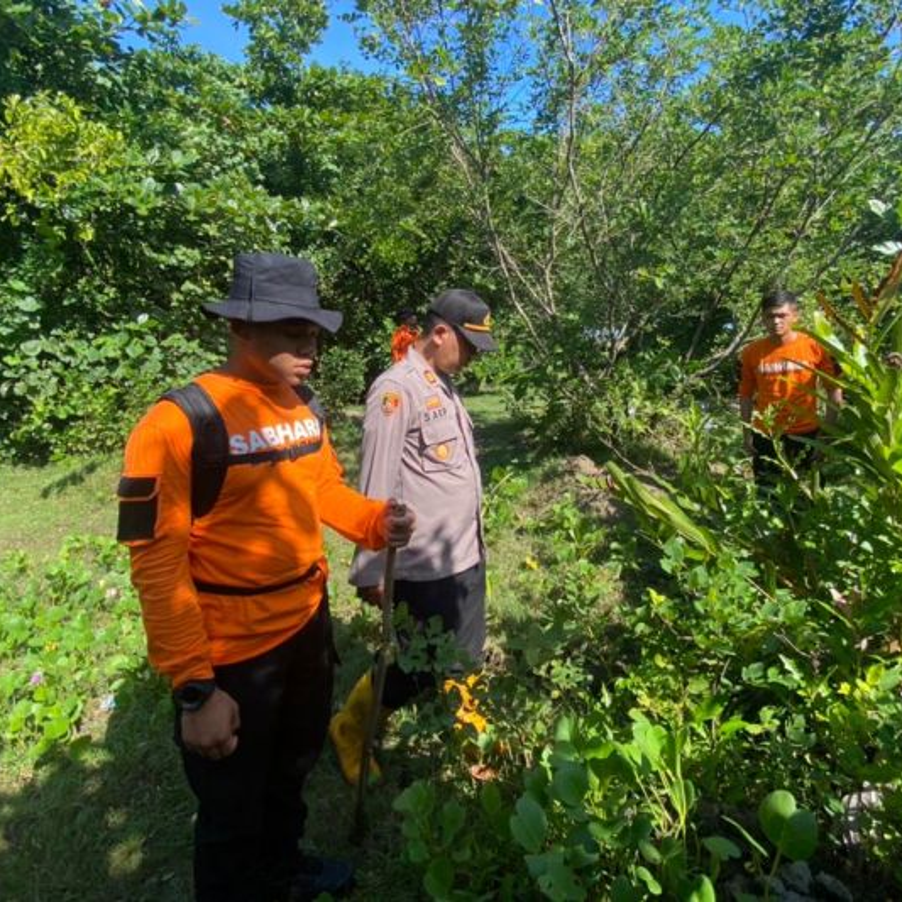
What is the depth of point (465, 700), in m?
1.97
